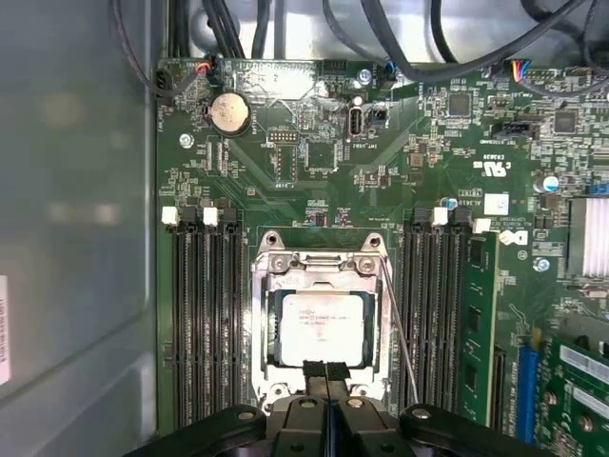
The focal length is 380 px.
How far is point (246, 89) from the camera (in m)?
0.20
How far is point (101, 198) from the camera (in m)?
0.16
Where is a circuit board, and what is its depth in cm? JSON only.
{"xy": [322, 156], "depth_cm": 20.7}
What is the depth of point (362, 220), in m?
0.21
